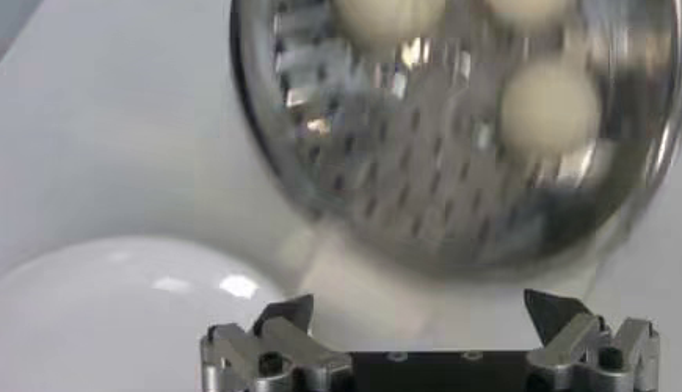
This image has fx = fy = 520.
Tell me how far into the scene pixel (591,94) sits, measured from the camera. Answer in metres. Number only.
0.328

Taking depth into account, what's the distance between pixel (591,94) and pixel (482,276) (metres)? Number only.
0.143

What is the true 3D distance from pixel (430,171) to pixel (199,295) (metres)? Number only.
0.229

